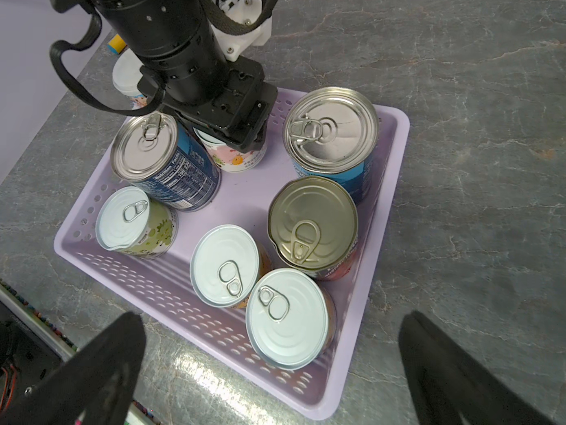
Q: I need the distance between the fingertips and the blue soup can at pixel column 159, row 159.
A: About 23.2 cm
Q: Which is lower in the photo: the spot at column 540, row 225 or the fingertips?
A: The fingertips
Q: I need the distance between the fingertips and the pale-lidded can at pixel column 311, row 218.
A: About 13.5 cm
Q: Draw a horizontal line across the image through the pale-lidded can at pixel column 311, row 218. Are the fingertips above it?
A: No
